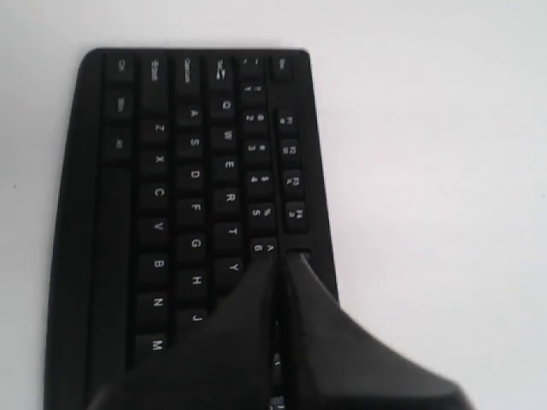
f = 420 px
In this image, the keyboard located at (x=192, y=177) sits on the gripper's left.
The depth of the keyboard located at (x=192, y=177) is 23.2 cm.
